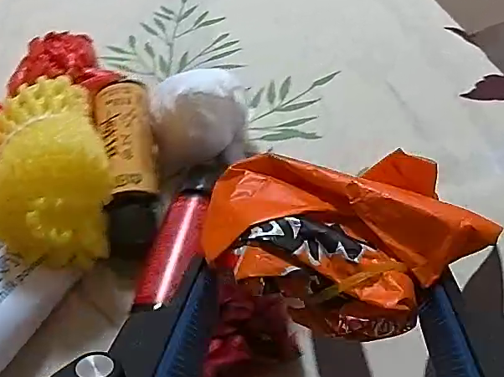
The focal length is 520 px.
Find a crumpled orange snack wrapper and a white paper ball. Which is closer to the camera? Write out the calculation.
Crumpled orange snack wrapper: at (342, 236), depth ≈ 10.4 cm
White paper ball: at (198, 112), depth ≈ 20.0 cm
Comparison: 10.4 < 20.0
Closer: crumpled orange snack wrapper
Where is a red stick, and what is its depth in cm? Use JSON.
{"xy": [172, 250], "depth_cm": 17.3}
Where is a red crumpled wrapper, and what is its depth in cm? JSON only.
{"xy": [248, 345], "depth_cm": 15.3}
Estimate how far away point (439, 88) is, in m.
0.293
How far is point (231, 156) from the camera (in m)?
0.217
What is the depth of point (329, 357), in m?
0.170
